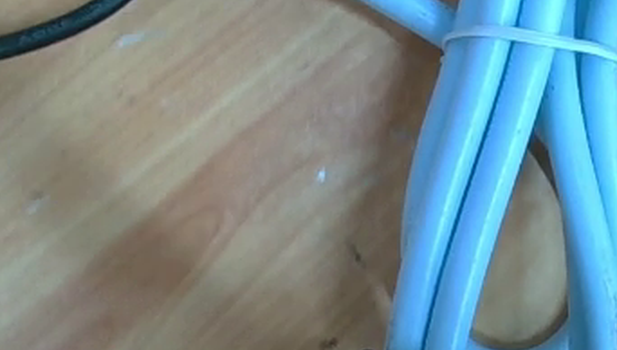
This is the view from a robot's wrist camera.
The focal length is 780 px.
Question: How much distance separates the camera from the spot at pixel (450,202)? No need to be exact.
Answer: roughly 13 centimetres

Question: Distance of the spot at pixel (248,51) from the lens? No need to be exact.
Answer: roughly 15 centimetres

Question: At what distance from the camera does the spot at pixel (91,47) appear? No need to be exact.
Answer: roughly 14 centimetres

Question: Length of the straight line joining the spot at pixel (439,349) and the spot at pixel (248,51)? No need to be exact.
Answer: roughly 6 centimetres

Question: Range to the spot at pixel (51,148)? No need to be exact.
Answer: roughly 14 centimetres

Question: Let me know the depth of the spot at pixel (35,26). No need to be exact.
Answer: roughly 14 centimetres

